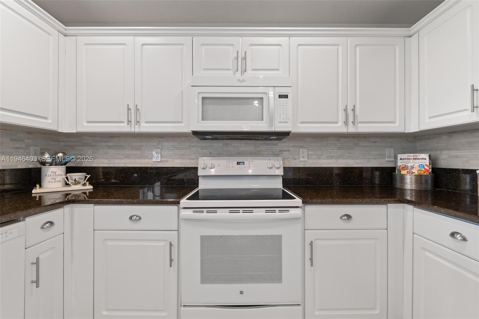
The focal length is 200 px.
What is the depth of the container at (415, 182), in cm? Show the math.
Edges: (392, 180), (433, 182)
True size ~ 35.9 cm
Size in the image = sqrt((433 - 392)**2 + (182 - 180)**2) = 41 px
Distance from the camera = focal length * true size / size in the image = 200 * 35.9 / 41 = 175.1 cm
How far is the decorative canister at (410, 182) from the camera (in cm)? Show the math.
Edges: (392, 181), (433, 182)
True size ~ 35.9 cm
Size in the image = sqrt((433 - 392)**2 + (182 - 181)**2) = 41 px
Distance from the camera = focal length * true size / size in the image = 200 * 35.9 / 41 = 175.1 cm
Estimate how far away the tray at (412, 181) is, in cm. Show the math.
Edges: (392, 180), (433, 182)
True size ~ 36.0 cm
Size in the image = sqrt((433 - 392)**2 + (182 - 180)**2) = 41 px
Distance from the camera = focal length * true size / size in the image = 200 * 36.0 / 41 = 175.6 cm
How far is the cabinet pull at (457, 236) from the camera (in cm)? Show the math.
Edges: (449, 234), (467, 239)
True size ~ 9.3 cm
Size in the image = sqrt((467 - 449)**2 + (239 - 234)**2) = 19 px
Distance from the camera = focal length * true size / size in the image = 200 * 9.3 / 19 = 97.9 cm
